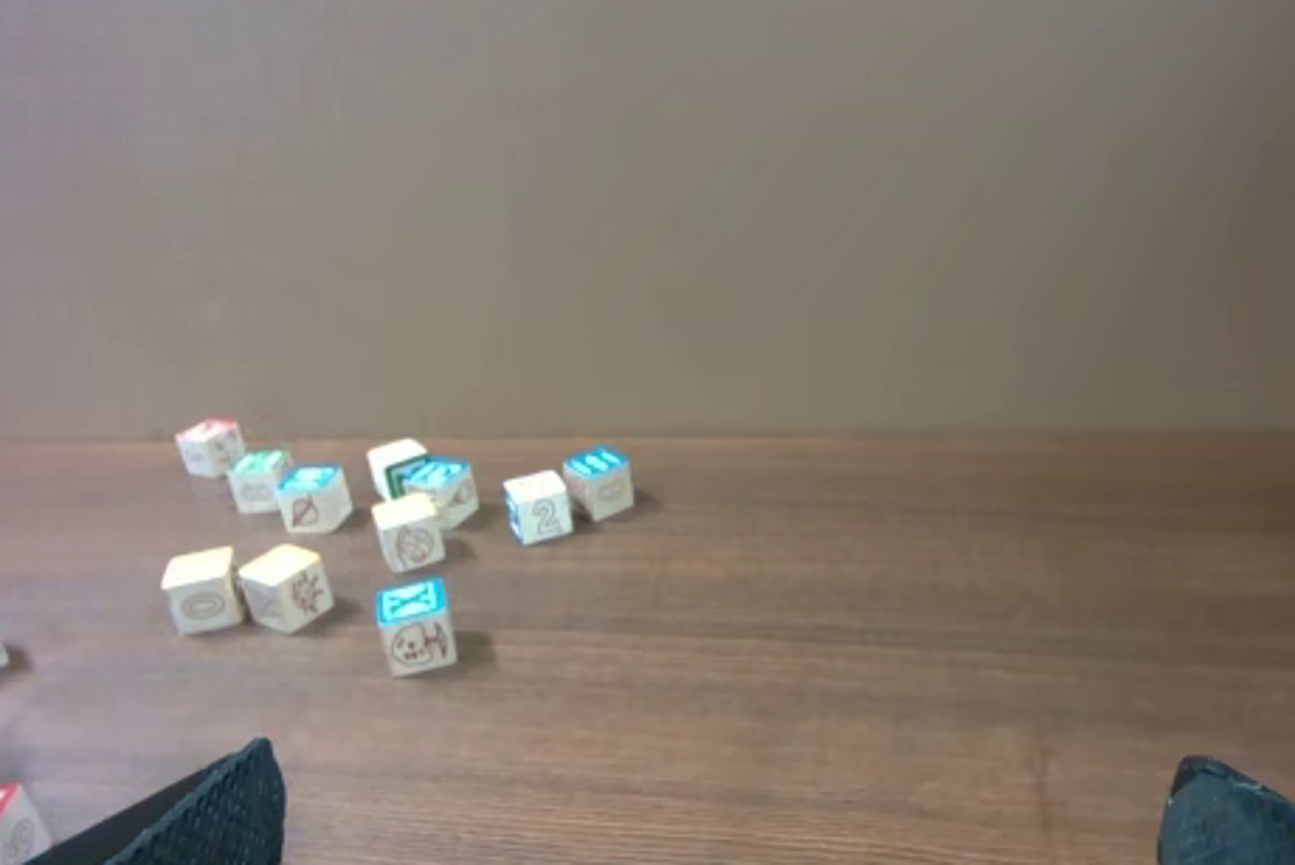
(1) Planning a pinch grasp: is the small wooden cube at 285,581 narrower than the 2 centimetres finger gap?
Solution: Nope
